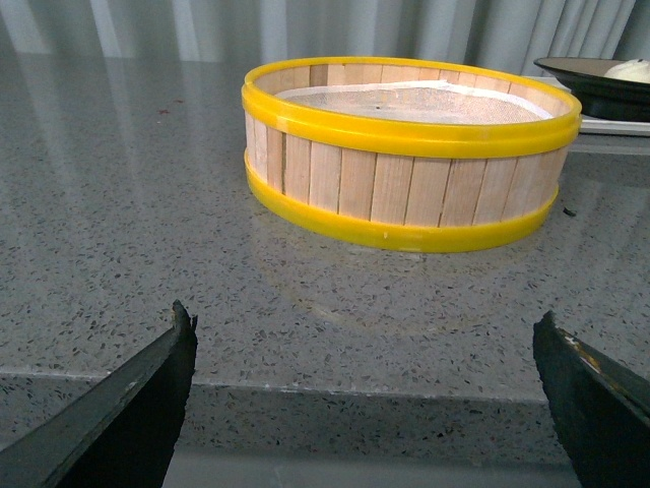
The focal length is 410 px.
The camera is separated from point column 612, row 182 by 0.320 m.
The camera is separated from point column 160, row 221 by 0.233 m.
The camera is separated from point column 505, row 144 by 0.188 m.
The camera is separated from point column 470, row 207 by 0.204 m.
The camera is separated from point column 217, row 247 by 0.212 m.
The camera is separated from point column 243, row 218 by 0.241 m.
